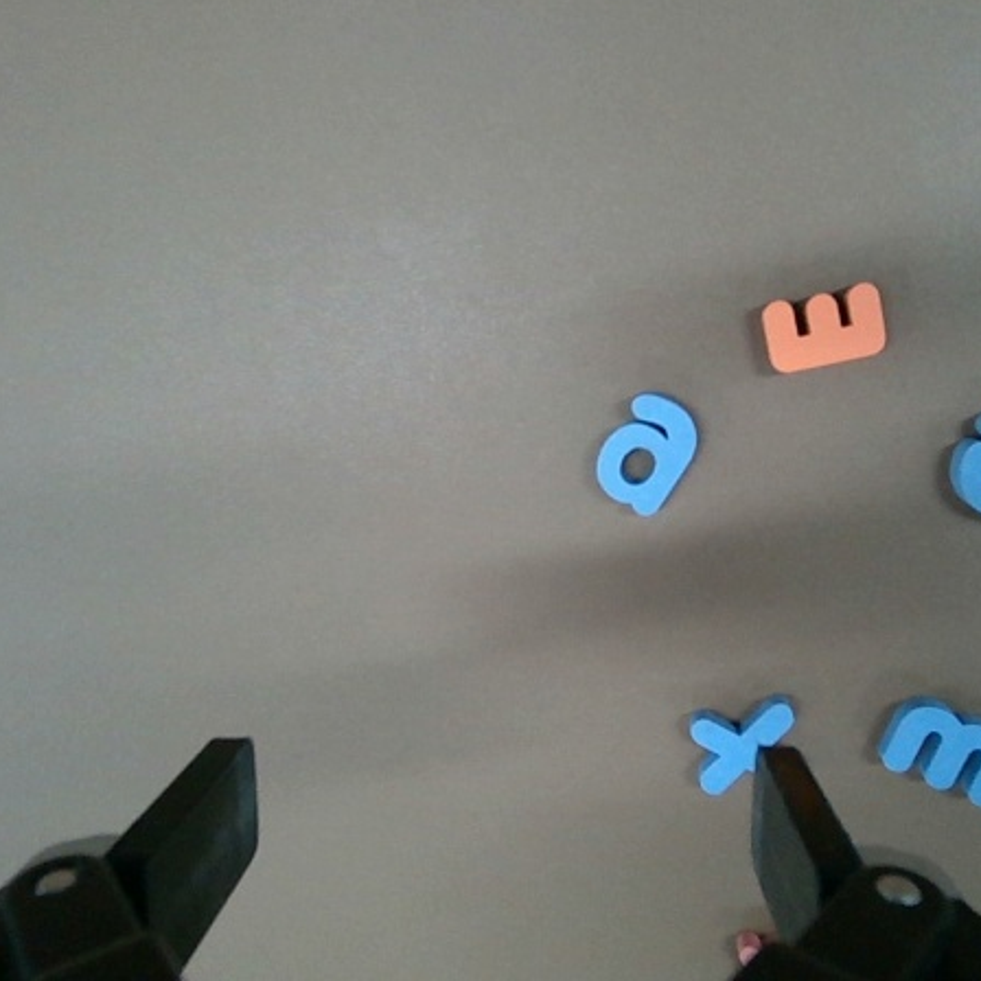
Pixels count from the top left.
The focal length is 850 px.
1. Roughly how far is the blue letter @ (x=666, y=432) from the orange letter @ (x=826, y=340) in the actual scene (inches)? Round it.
2 inches
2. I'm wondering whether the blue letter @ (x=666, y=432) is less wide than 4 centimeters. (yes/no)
yes
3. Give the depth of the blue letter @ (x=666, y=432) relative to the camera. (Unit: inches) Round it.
10 inches
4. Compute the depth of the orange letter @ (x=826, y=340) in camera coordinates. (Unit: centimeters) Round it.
24 centimeters
